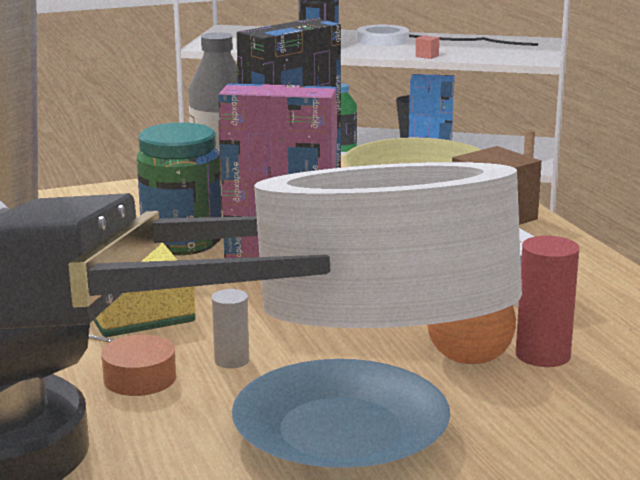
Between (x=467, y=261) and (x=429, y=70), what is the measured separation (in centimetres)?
405.6

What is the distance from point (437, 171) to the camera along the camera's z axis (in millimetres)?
498

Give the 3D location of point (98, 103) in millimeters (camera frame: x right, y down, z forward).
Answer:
(-733, -451, 4014)

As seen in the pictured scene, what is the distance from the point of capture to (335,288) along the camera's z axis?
428mm

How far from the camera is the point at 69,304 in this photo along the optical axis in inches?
17.03

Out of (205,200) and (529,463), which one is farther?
(205,200)

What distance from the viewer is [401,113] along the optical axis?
2.75 m

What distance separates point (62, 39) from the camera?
494.1cm

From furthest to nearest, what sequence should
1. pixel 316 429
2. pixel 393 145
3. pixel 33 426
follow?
1. pixel 393 145
2. pixel 316 429
3. pixel 33 426

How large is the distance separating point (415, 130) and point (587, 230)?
0.57 m

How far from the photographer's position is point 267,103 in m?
0.98

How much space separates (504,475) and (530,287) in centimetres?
16.5

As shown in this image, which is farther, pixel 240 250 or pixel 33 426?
pixel 240 250

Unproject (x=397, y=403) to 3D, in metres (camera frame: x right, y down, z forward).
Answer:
(0.052, 0.110, 0.813)

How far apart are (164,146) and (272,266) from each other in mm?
638

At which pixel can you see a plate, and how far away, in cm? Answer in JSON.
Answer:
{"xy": [341, 413], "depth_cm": 80.8}

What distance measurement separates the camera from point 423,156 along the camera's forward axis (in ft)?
4.32

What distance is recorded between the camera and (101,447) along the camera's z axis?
77.7cm
